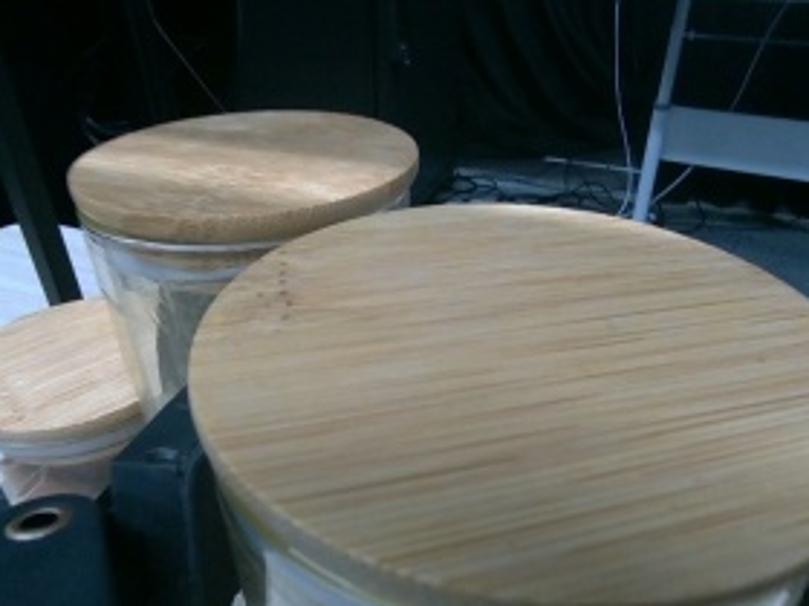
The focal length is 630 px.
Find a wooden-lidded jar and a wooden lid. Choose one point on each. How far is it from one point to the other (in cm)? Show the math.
Wooden-lidded jar: at (197, 191), depth ≈ 10.9 cm
Wooden lid: at (241, 177), depth ≈ 11.3 cm
Offset in the image plane ≈ 0.7 cm
Depth offset = 11.3 − 10.9 = 0.4 cm
Straight-line distance = √(offset in the image plane² + depth offset²) = √(0.7² + 0.4²) = 0.8 cm
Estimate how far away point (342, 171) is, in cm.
11.3
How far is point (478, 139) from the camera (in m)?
2.14
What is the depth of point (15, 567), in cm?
6.4
